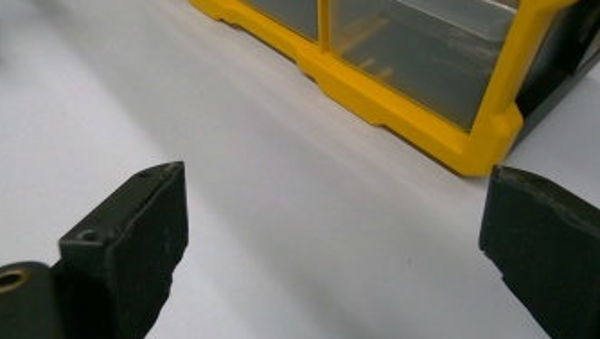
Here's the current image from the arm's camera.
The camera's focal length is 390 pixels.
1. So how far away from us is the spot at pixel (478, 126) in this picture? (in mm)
That's 195 mm.
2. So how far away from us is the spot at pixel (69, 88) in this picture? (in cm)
The camera is 31.0 cm from the spot at pixel (69, 88).
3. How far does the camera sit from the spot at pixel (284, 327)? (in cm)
That's 18.6 cm.
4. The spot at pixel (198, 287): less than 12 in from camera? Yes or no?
yes
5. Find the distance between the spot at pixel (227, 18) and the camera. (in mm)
Somewhere near 334 mm.
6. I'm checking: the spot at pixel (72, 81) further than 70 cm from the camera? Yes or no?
no
